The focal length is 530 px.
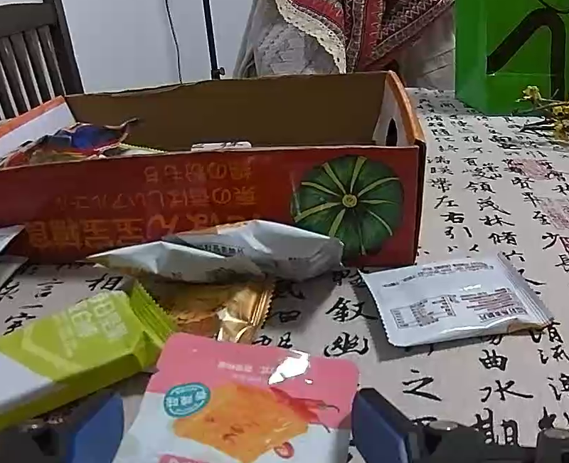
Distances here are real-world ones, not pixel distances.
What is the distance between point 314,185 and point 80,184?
0.131 metres

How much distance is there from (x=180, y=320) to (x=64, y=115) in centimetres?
35.0

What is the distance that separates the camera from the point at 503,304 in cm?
23.5

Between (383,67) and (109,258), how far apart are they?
1076mm

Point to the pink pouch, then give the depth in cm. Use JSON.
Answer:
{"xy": [248, 431], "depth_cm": 13.2}

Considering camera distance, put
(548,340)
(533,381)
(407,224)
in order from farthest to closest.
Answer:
1. (407,224)
2. (548,340)
3. (533,381)

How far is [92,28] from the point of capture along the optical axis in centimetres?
140.0

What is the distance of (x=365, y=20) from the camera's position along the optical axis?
1088mm

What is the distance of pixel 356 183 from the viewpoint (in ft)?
0.871

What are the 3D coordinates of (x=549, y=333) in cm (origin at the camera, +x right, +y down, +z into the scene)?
(12.7, 4.6, 22.6)

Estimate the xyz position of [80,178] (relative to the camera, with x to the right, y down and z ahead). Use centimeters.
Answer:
(-11.4, -3.1, 28.1)

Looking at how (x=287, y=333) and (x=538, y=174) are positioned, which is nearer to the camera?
(x=287, y=333)

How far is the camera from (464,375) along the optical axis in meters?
0.206

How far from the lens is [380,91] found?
45.7 centimetres

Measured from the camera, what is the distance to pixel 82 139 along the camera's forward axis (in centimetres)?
35.8

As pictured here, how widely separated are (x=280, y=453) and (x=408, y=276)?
0.503 feet

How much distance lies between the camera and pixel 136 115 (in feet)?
1.623

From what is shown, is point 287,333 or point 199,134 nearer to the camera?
point 287,333
